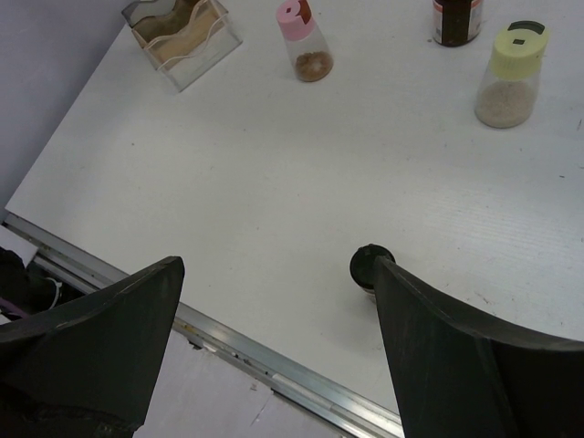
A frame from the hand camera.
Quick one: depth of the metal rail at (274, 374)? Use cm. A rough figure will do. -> 42
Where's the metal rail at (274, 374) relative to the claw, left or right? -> left
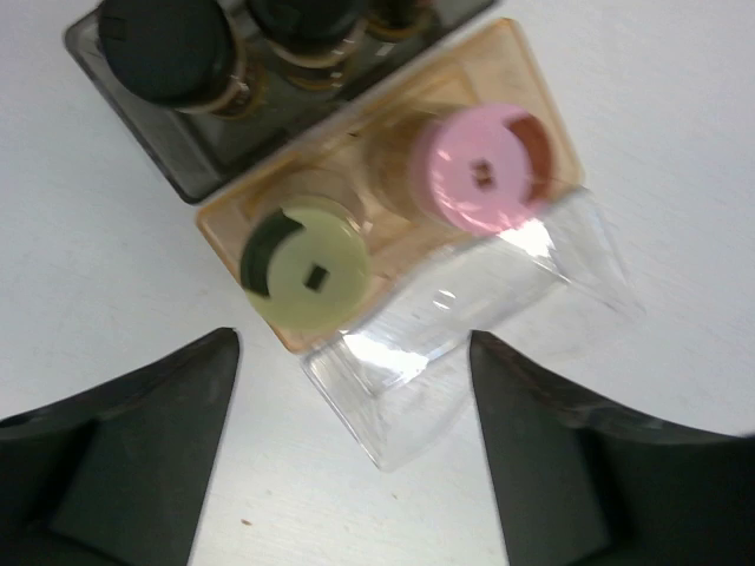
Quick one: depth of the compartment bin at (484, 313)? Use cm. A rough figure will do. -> 30
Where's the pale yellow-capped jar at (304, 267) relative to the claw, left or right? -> left
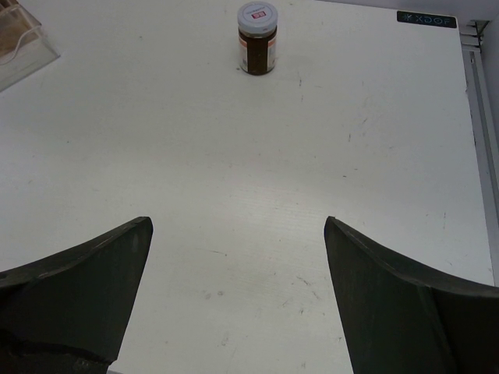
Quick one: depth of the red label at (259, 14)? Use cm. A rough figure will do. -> 45
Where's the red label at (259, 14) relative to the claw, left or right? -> right
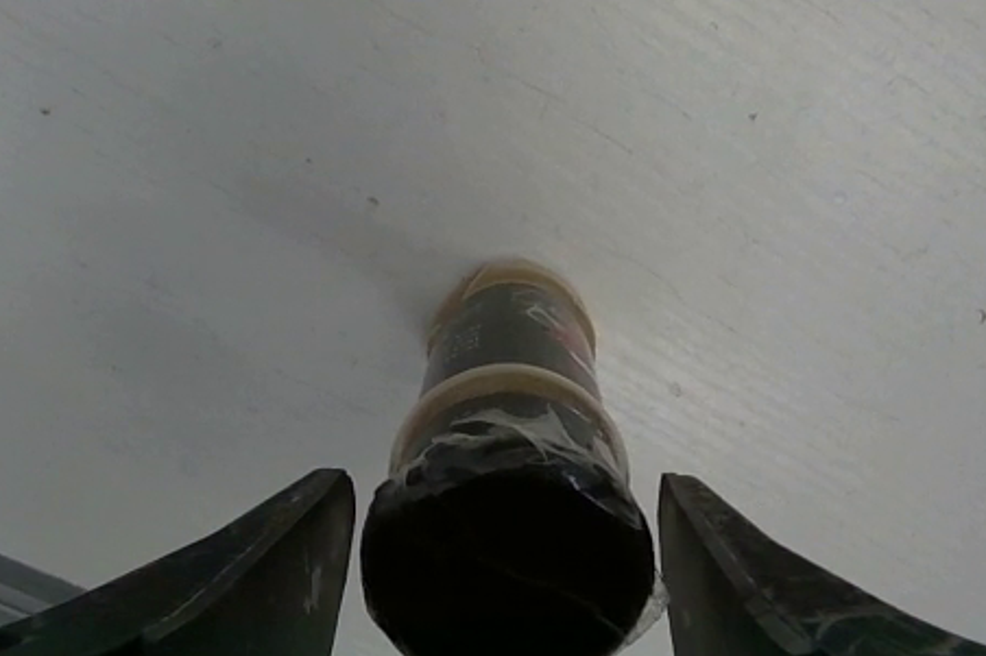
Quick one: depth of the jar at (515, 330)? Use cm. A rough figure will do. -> 17
